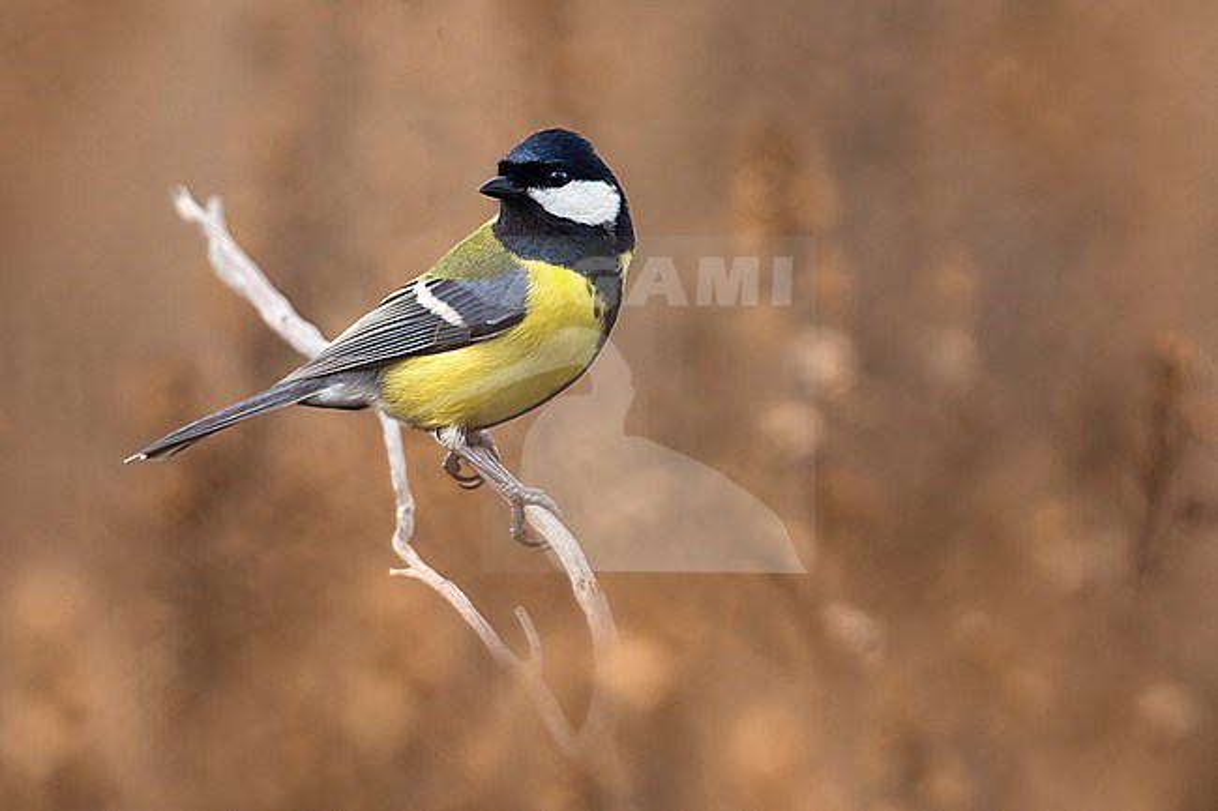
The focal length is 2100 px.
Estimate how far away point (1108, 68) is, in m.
0.586
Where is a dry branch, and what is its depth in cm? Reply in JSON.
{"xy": [495, 474], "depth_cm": 49.8}
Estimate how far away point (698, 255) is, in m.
0.508
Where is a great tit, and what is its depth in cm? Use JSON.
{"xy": [480, 309], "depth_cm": 48.9}
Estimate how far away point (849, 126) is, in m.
0.587
